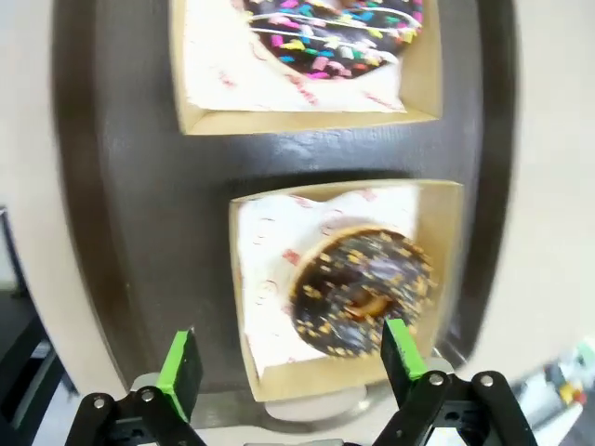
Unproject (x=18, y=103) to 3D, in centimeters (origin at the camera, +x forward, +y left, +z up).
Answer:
(15.2, 18.1, 8.0)

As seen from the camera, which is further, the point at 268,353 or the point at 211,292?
the point at 268,353

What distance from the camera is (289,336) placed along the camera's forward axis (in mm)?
236

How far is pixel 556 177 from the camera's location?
0.246 m

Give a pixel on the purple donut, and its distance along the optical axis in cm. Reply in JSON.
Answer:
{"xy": [334, 24], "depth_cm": 13.4}

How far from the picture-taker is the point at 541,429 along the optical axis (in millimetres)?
717

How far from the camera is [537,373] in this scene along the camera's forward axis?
617 mm

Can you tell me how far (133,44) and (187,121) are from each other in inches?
2.87

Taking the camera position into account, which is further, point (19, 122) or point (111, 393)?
point (111, 393)

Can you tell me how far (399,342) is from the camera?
0.383ft

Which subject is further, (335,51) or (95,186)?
(95,186)

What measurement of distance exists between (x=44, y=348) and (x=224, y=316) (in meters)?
1.123

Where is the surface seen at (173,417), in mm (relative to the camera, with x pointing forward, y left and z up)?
(81, 35, -54)

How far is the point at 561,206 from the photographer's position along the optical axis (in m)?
0.259

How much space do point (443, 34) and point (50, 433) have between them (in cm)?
216.4

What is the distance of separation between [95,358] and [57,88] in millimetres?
199

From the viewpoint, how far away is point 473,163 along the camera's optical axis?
0.220 metres

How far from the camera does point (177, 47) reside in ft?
0.442
